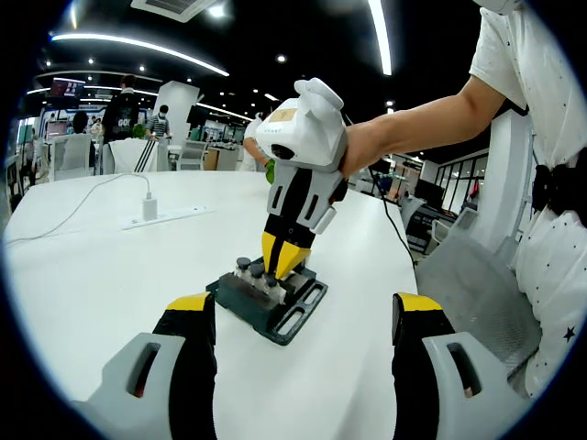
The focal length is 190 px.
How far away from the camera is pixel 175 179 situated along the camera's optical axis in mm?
785

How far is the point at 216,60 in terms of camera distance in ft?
10.096

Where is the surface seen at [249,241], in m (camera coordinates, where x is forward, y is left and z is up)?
(0.424, 0.116, -0.062)

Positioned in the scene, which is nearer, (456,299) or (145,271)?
(145,271)

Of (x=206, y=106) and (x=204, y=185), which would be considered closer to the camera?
(x=204, y=185)

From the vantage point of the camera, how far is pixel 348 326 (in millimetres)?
242

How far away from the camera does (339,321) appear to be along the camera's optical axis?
25.0 centimetres

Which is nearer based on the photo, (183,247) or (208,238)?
(183,247)

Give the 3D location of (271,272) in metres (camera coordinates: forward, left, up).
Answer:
(0.222, 0.035, -0.070)

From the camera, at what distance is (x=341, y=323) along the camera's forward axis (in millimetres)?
248

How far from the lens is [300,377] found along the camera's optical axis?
152 millimetres

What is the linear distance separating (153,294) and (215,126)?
6862 millimetres

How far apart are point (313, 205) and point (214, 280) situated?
0.198 metres

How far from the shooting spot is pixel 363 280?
0.377m

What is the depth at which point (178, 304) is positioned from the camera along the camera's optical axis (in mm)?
83

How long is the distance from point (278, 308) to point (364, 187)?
5236 millimetres

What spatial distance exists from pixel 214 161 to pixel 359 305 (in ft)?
16.985
